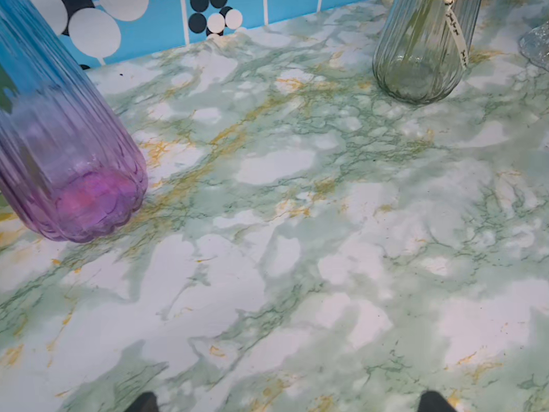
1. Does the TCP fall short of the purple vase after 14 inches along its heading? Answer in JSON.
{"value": false}
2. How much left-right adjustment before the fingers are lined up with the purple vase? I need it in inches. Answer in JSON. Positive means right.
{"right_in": -6.3}
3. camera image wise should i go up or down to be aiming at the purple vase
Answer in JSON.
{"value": "up"}
